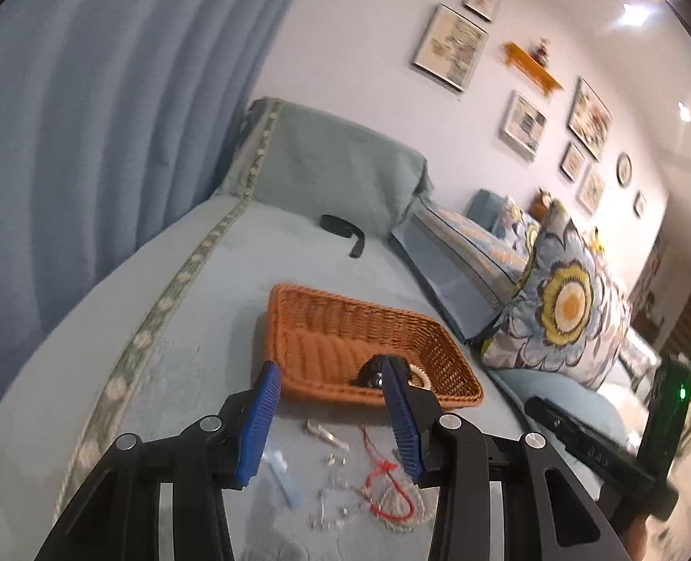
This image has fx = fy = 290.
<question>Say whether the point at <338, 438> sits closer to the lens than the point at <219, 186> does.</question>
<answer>yes</answer>
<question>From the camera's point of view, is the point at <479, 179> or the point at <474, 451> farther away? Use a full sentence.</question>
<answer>From the camera's viewpoint, the farther of the point at <474, 451> and the point at <479, 179> is the point at <479, 179>.</answer>
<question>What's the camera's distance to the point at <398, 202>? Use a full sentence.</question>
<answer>The picture puts the point at <398, 202> at a depth of 1.23m.</answer>
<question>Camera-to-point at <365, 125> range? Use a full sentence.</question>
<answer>In camera coordinates, the point at <365, 125> has a depth of 1.24m.</answer>
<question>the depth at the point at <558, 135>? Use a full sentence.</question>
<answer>The point at <558, 135> is at a depth of 1.33m.</answer>
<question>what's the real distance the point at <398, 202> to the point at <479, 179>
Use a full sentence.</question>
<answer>From the point at <398, 202> to the point at <479, 179> it is 0.59m.</answer>
